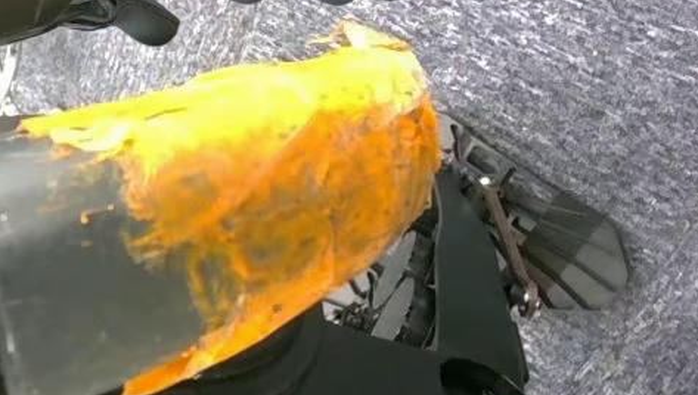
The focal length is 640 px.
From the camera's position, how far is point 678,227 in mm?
585

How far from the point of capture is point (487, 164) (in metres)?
0.64

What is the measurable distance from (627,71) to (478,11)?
0.14 metres

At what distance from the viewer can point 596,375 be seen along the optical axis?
63.3 cm

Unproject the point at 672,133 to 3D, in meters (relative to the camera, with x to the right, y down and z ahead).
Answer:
(0.265, -0.054, 0.578)

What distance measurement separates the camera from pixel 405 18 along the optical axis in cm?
67.9

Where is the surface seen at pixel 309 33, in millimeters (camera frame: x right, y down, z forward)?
(-49, -191, 741)

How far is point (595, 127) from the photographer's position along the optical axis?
607 millimetres

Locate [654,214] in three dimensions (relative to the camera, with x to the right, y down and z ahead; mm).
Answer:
(256, 14, 592)

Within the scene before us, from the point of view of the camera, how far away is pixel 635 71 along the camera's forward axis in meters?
0.59

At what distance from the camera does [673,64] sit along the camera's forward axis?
0.57 metres

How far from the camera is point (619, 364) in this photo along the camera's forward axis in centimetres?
62.3

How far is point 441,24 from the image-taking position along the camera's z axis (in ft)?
2.17
